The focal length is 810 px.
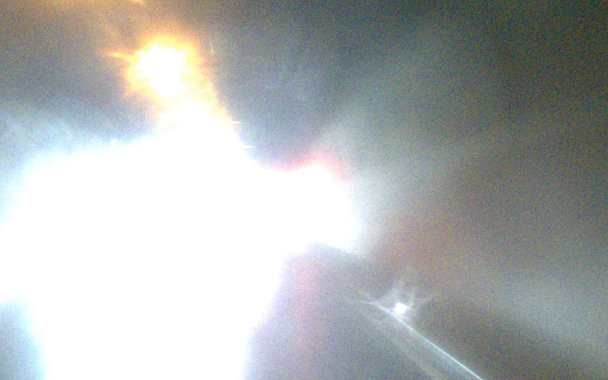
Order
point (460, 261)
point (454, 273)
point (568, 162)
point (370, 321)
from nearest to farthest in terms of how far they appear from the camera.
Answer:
point (568, 162), point (370, 321), point (460, 261), point (454, 273)

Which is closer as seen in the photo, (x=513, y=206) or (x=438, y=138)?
(x=513, y=206)

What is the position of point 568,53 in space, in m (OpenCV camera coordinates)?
(2.92, -1.44, 9.18)

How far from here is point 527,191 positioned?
10.7m

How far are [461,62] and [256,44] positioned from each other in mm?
8416

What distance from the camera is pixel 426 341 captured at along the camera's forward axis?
31.3 ft

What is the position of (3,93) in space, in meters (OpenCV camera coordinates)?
(-7.77, -2.37, 20.78)

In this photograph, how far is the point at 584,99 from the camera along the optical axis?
28.7ft

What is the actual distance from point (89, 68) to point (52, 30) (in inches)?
152

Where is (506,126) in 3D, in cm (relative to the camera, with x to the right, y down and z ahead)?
(280, -84, 1140)

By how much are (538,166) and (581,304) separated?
216 centimetres

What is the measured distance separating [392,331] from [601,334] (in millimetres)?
3341

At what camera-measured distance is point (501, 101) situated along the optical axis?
11145 millimetres

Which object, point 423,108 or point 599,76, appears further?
point 423,108

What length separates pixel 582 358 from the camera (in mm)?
7811

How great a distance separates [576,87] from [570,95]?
0.09 meters

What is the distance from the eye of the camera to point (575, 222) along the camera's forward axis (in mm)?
9078

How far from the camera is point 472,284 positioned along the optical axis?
12443 millimetres

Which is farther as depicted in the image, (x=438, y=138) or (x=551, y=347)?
(x=438, y=138)

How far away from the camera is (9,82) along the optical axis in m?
21.0

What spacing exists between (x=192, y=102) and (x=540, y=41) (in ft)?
59.4

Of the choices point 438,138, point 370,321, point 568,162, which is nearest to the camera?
point 568,162

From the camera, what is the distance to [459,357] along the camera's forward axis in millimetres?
8264
